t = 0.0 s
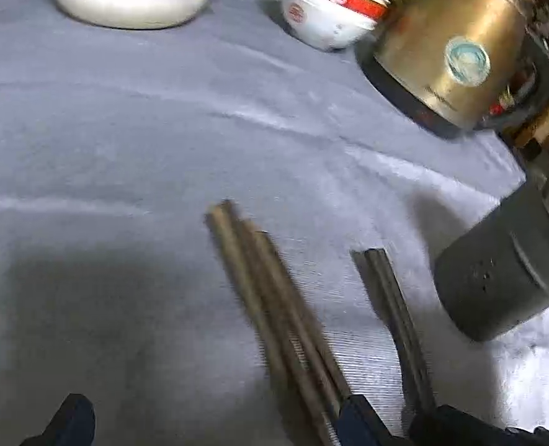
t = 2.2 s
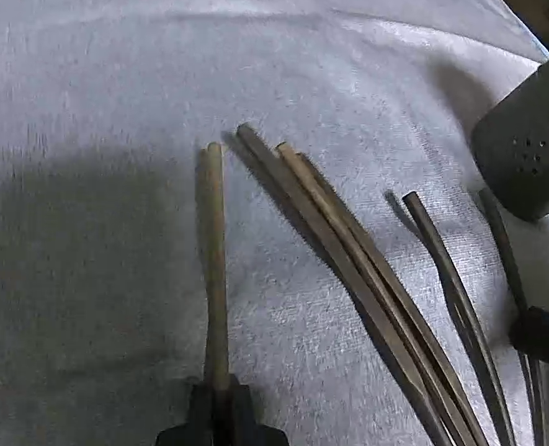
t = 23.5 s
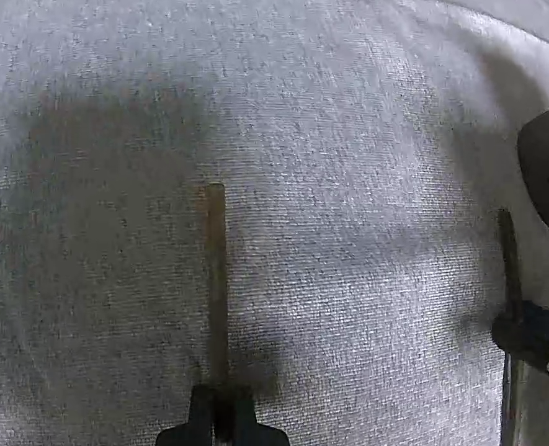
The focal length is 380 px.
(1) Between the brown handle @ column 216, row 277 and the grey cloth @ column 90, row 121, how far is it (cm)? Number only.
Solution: 6.6
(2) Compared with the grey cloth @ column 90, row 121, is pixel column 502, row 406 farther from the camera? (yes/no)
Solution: yes
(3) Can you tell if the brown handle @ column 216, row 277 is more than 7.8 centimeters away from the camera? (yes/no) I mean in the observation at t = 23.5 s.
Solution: yes
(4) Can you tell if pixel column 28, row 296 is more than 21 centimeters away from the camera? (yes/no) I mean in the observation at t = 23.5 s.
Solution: no
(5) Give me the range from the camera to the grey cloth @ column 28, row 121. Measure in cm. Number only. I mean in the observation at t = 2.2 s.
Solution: 13.7
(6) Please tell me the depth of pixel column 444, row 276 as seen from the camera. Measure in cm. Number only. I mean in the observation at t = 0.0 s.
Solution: 24.4
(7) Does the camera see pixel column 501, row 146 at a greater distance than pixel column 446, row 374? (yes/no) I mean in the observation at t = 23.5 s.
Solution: yes
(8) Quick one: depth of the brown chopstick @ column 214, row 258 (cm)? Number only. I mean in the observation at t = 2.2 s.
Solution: 13.5
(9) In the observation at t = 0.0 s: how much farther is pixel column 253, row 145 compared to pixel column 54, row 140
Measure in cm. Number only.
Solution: 6.3
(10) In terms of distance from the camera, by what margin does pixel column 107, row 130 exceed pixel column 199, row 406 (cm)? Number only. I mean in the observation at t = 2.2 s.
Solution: 4.7
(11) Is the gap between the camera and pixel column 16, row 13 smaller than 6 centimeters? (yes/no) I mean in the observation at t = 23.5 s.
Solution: no
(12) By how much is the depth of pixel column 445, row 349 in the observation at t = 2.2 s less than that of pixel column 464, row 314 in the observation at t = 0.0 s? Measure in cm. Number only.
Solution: 7.6
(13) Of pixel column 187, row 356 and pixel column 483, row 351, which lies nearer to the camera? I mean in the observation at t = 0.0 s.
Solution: pixel column 187, row 356
